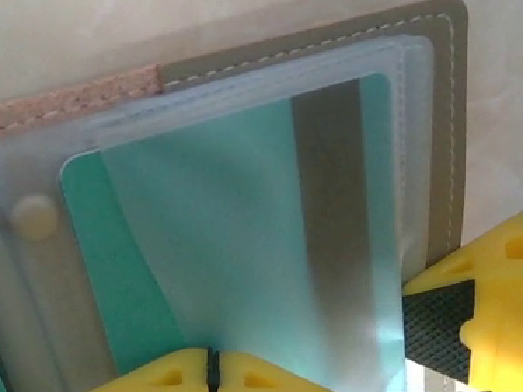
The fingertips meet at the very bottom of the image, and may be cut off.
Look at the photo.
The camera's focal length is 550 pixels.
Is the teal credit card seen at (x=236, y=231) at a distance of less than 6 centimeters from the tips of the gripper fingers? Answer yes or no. yes
